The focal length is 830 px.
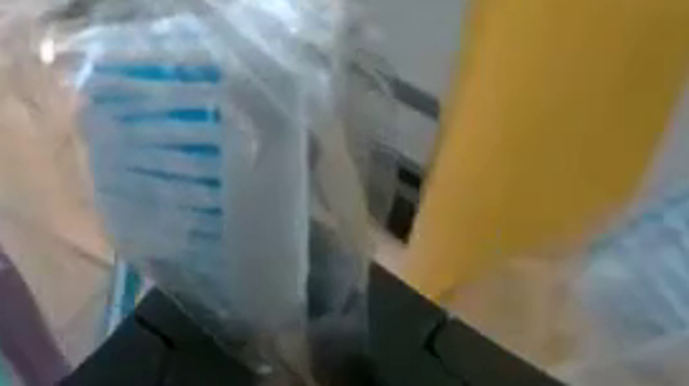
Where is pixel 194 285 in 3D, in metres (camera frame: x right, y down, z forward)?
(-0.015, 0.009, 0.080)

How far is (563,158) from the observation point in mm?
114

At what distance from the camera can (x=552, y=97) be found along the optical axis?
11.2cm

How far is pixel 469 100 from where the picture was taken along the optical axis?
0.432 ft

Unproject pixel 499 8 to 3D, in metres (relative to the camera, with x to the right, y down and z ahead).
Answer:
(0.021, -0.026, 0.120)

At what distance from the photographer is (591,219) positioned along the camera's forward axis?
0.116 m

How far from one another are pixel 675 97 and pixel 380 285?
4.1 cm

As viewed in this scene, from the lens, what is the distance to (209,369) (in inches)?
2.57

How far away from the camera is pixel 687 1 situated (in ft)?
0.308

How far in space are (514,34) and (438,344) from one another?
5.6 centimetres

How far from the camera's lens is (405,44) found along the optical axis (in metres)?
2.042

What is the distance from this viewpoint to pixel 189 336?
0.232 ft

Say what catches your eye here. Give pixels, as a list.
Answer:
- wrapped toothbrush (171, 163)

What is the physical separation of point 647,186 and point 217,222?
0.057 m
